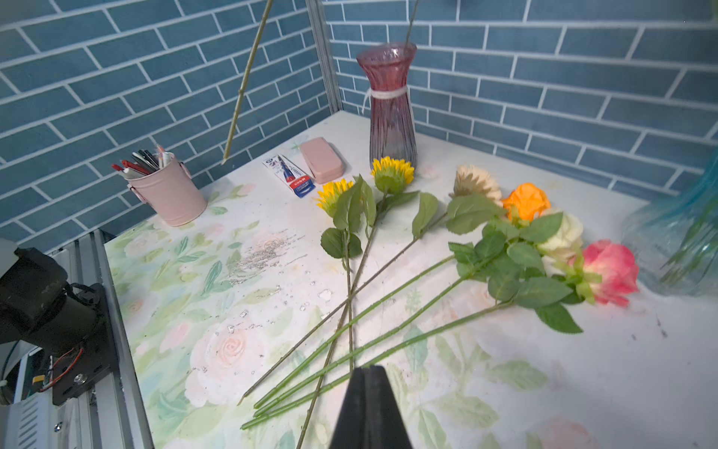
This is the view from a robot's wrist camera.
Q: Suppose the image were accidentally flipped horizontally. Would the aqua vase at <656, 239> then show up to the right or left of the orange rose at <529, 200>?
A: left
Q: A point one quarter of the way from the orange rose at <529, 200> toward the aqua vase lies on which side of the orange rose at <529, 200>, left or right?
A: right
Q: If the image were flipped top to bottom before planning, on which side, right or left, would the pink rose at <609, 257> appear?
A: right
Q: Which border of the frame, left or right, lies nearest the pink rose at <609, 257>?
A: right
